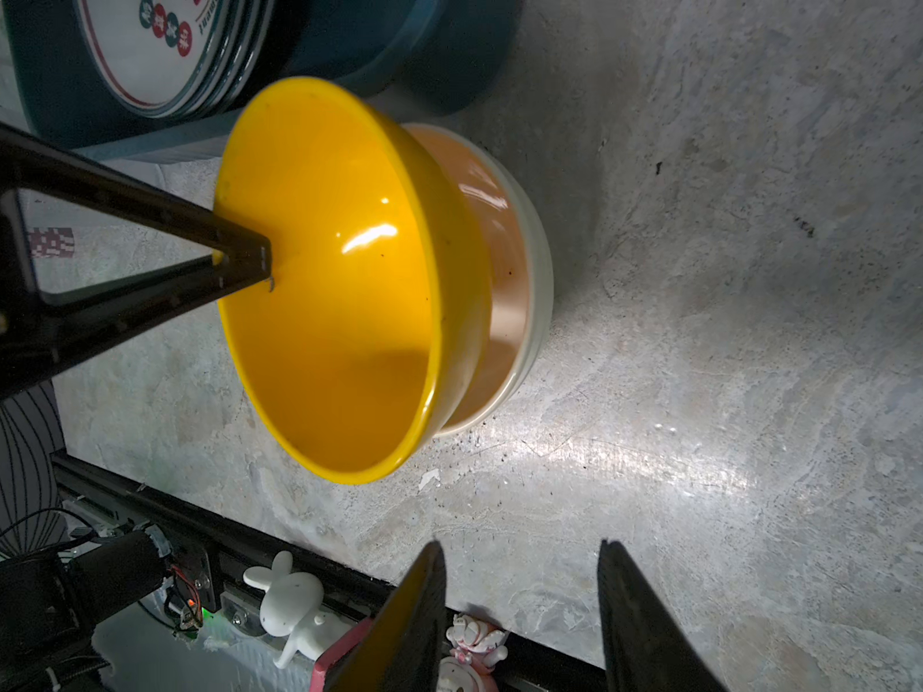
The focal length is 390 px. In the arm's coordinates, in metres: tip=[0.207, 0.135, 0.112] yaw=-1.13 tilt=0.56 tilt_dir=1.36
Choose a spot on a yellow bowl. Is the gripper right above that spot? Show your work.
Yellow bowl: at (356, 344)
Where the gripper would land: (613, 421)
Gap right in the picture ≈ -0.097 m
Gap up in the picture ≈ 0.039 m
Picture right, in the arm's axes = (cos(yaw), sin(yaw)) = (cos(-1.13), sin(-1.13)) = (0.427, -0.904)
Picture up, in the arm's axes = (-sin(yaw), cos(yaw)) = (0.904, 0.427)
Move = gap right × picture right + gap up × picture up = -0.097 × (0.427, -0.904) + 0.039 × (0.904, 0.427) = (-0.006, 0.104) m
Goal = tip + move = (0.207, 0.135) + (-0.006, 0.104) = (0.201, 0.239) m
Length of the move = √((-0.006)² + 0.104²) = 0.104 m
Lined up (within 0.02 m)? 0.104 ≥ 0.02, so no
